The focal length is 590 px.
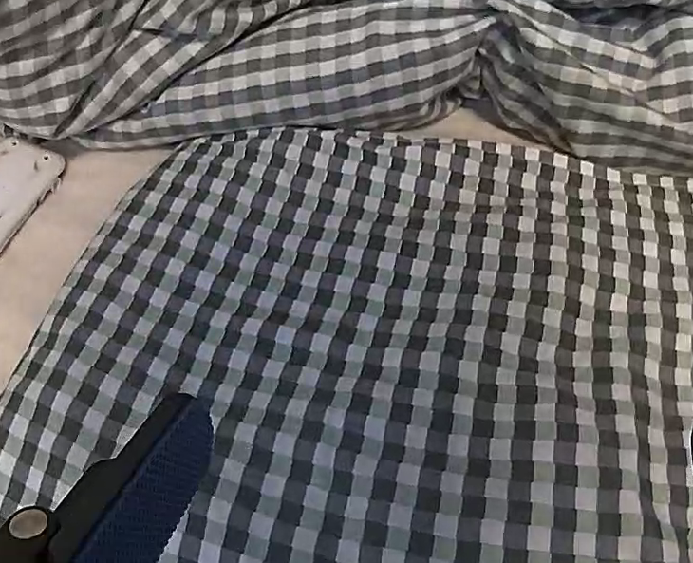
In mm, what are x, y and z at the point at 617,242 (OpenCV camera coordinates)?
(155, -21, 311)

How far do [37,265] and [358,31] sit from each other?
255 millimetres

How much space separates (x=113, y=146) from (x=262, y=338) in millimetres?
208

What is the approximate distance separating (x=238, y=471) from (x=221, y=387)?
1.84 inches

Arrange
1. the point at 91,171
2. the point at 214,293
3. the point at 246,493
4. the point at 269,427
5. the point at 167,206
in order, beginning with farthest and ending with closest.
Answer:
the point at 91,171 > the point at 167,206 > the point at 214,293 > the point at 269,427 > the point at 246,493

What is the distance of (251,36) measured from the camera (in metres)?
0.364

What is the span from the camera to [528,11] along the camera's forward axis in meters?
0.325

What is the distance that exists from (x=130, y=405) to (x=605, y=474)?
21.9cm

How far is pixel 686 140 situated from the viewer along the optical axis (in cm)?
31.6

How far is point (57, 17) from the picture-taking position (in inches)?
11.39

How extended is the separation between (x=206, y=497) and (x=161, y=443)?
0.154 metres

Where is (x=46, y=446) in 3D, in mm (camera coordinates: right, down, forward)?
(-146, 80, 248)

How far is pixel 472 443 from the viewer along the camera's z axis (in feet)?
0.811

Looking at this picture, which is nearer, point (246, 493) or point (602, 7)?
point (246, 493)

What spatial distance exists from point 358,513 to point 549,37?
0.933 ft

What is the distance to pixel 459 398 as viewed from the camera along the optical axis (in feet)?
0.866

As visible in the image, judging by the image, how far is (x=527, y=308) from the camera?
291 millimetres

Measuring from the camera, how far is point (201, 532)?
0.228m

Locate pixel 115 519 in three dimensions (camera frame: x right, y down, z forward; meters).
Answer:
(-0.037, 0.037, 0.082)

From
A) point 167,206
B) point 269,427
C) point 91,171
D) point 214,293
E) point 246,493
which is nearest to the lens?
point 246,493

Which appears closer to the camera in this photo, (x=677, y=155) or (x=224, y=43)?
(x=677, y=155)

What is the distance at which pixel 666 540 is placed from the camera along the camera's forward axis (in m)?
0.199

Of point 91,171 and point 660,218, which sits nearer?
point 660,218
